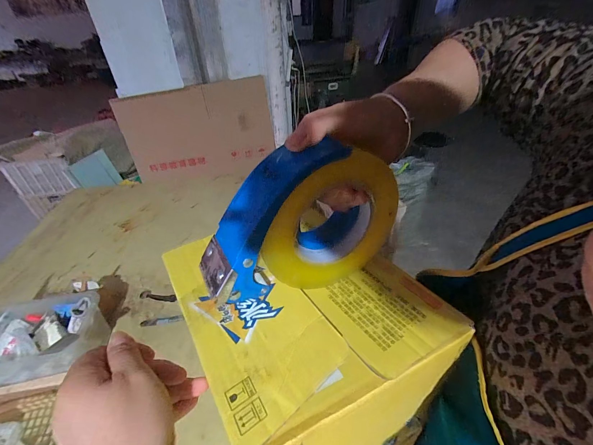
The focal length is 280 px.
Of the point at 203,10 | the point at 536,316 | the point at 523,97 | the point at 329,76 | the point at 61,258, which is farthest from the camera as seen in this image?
the point at 329,76

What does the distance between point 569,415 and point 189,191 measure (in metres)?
1.472

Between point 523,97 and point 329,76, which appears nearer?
point 523,97

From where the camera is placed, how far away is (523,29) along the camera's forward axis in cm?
29.7

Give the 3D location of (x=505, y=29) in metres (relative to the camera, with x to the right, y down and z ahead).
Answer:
(0.236, -0.218, 0.314)

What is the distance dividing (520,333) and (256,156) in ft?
6.935

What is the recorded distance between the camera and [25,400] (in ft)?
2.077

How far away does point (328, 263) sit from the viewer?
0.271 m

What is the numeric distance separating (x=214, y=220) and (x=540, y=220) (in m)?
1.192

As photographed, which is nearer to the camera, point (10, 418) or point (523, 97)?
point (523, 97)

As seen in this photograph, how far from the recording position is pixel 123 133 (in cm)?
204.7

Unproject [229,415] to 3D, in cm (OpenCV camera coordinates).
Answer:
(-4.6, 13.3, 19.1)

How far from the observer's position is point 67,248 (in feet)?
3.831

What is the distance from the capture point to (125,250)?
1098 millimetres

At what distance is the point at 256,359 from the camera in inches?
8.66

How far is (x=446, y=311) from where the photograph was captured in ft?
0.820

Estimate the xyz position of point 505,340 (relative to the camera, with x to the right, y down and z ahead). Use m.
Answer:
(0.158, 0.089, 0.211)

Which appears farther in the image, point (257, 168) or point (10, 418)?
point (10, 418)

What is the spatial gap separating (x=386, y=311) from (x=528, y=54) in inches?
11.48

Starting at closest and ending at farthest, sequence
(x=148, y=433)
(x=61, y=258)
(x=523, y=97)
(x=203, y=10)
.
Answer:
(x=148, y=433)
(x=523, y=97)
(x=61, y=258)
(x=203, y=10)

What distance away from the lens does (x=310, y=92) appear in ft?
7.293

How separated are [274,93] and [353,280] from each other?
1.883 metres

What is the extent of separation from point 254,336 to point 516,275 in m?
0.231
